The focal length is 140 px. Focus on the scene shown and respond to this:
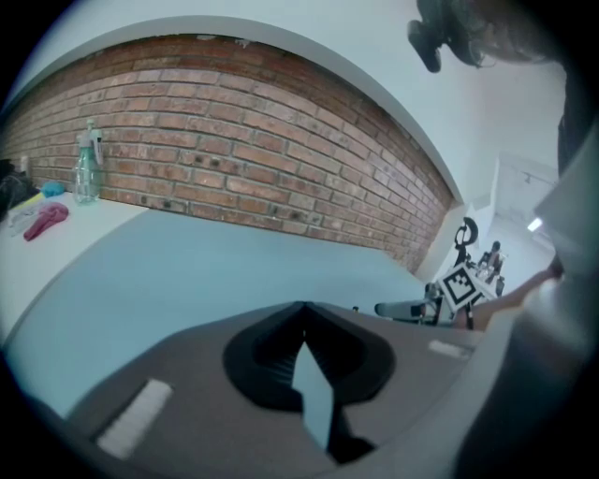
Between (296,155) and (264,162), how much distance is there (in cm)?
11.7

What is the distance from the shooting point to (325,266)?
458mm

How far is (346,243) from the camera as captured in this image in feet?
2.409

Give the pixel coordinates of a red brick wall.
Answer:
(234, 178)

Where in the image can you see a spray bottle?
(86, 168)

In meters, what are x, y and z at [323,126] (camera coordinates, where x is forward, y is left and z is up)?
(0.446, -0.083, 0.415)

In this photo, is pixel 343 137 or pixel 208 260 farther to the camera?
pixel 343 137

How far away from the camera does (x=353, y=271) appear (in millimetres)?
483

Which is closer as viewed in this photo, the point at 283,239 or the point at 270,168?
the point at 270,168

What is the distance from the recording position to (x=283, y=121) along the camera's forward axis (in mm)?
402

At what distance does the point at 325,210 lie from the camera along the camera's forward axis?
607 millimetres

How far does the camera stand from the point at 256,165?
446 millimetres

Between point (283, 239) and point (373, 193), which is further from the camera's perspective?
point (373, 193)

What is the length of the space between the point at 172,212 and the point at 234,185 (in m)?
0.260

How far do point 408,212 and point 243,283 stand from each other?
3.337ft

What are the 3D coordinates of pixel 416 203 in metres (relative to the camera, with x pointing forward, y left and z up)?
(0.793, -0.788, 0.234)

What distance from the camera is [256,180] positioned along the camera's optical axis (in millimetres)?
469

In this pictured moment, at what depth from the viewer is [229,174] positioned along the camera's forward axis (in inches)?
16.97

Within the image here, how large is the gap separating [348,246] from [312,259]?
31.8cm
